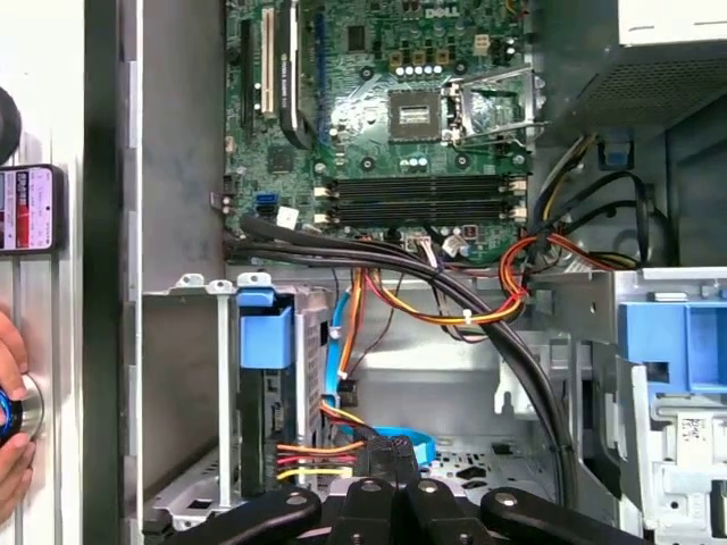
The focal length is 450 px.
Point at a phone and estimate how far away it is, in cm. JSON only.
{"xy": [31, 187], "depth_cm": 39.8}
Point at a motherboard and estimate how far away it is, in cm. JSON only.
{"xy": [375, 124], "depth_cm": 36.1}
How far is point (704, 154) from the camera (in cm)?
30.2
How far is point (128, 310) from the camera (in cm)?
22.1
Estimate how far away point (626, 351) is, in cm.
19.2
